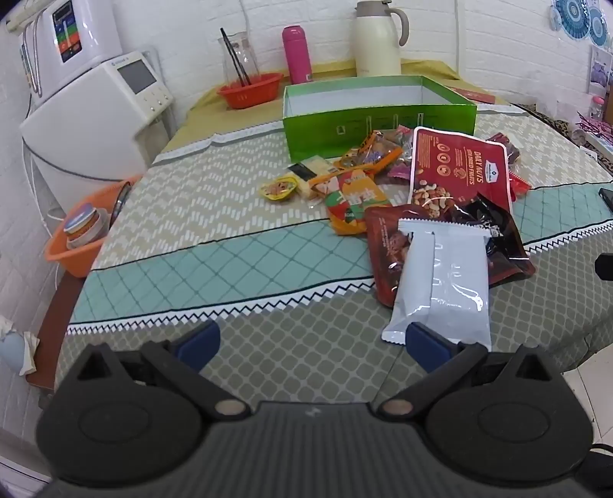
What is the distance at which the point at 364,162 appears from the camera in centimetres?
31.2

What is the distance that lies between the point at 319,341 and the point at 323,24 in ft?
2.829

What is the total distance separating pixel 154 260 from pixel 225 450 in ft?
0.968

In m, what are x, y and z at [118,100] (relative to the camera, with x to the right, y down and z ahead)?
(-0.485, -0.379, 0.498)

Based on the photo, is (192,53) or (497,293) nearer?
(497,293)

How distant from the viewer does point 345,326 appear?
7.90 inches

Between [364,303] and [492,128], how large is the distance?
0.452m

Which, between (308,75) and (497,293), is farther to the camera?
(308,75)

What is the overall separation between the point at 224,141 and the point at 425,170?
1.254 feet

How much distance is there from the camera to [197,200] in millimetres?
353

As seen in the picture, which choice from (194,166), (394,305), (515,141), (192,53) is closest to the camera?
(394,305)

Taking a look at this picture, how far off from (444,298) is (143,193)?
461mm

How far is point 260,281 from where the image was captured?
24.6 cm

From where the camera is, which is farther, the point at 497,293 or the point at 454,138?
the point at 454,138

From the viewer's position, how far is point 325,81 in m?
0.476

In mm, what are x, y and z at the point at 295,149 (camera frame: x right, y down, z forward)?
(-27, -142, 368)

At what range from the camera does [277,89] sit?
66.3 cm

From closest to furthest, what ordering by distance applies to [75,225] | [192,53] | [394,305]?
[394,305] < [75,225] < [192,53]

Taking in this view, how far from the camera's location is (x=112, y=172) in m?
0.632

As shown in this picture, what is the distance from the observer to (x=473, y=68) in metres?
0.739

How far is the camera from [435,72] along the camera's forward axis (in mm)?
729

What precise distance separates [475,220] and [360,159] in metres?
0.148

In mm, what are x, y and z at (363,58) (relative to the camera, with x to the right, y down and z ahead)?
(132, -546, 654)
